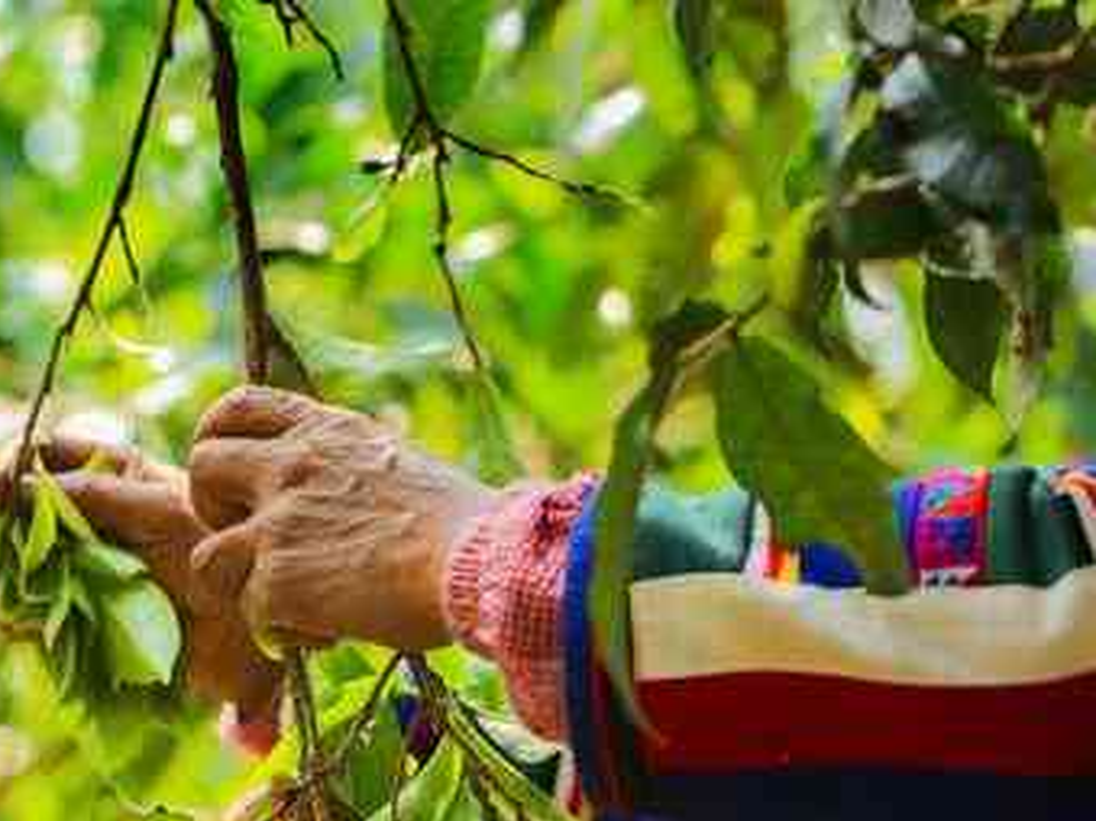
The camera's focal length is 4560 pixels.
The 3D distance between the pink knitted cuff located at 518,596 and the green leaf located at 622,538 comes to 0.28 meters.
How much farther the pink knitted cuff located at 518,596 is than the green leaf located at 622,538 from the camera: 0.28 meters.
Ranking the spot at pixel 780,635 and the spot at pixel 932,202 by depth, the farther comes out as the spot at pixel 780,635.
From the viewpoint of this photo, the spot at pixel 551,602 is 1.72 meters away.
